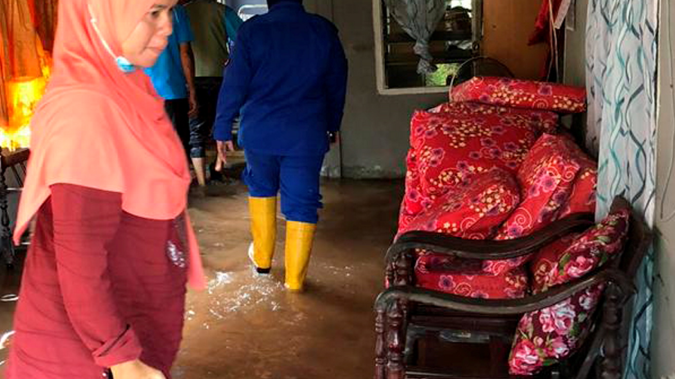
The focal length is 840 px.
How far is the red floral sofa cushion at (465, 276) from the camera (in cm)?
285.5
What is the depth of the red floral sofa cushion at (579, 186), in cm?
292.0
